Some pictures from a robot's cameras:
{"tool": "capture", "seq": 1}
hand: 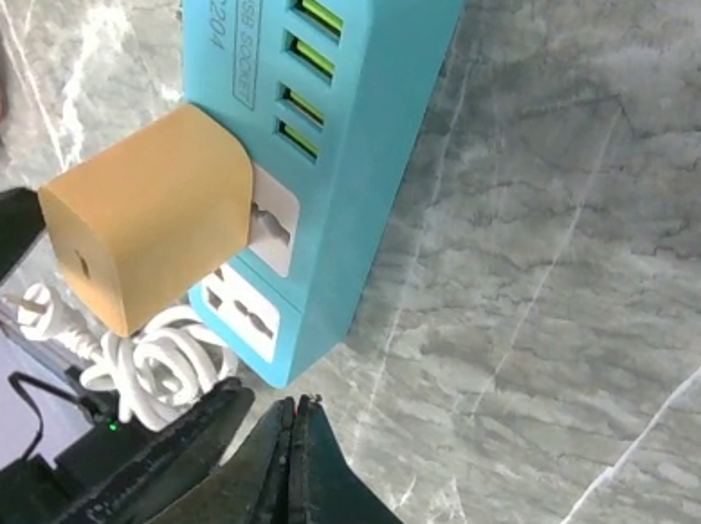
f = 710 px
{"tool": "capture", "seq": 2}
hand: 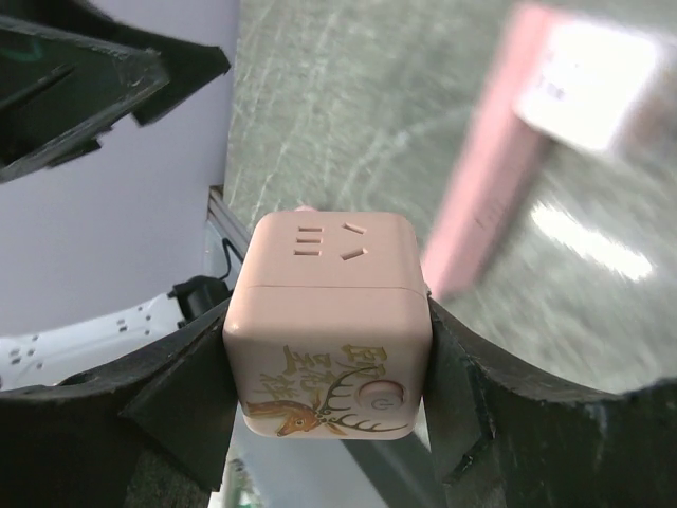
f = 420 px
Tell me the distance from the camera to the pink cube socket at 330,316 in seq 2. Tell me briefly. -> Approximately 10.8 cm.
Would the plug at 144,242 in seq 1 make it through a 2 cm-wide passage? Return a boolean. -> false
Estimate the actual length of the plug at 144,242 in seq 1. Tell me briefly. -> Around 5.5 cm, longest side.
